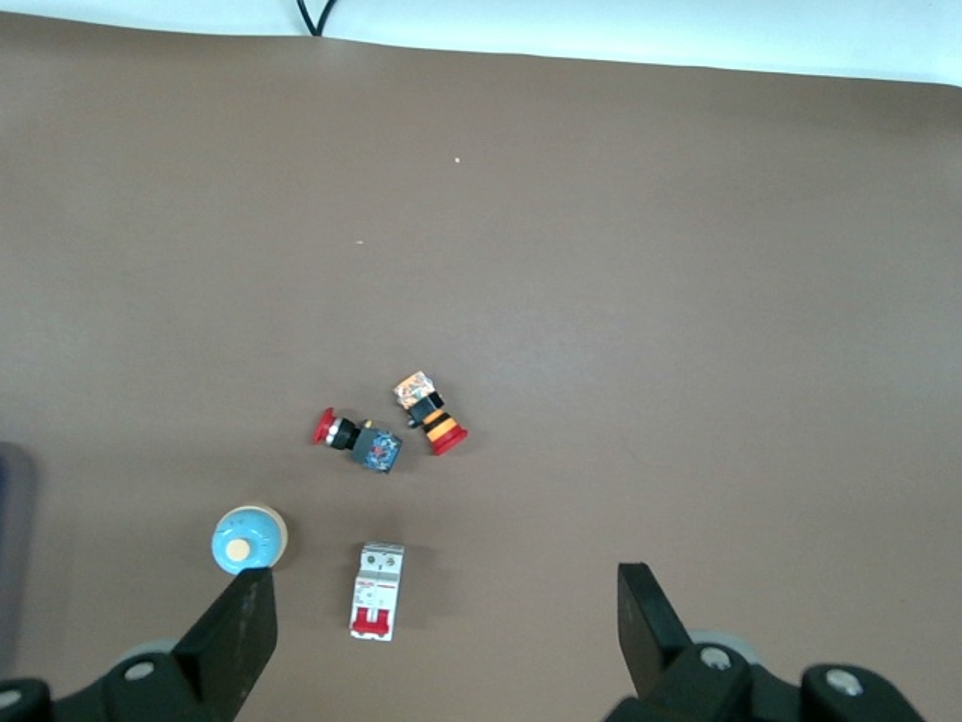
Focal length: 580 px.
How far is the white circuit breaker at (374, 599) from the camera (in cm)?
48.3
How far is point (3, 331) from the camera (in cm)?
53.8
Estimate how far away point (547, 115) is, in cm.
59.0
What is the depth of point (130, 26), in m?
0.562
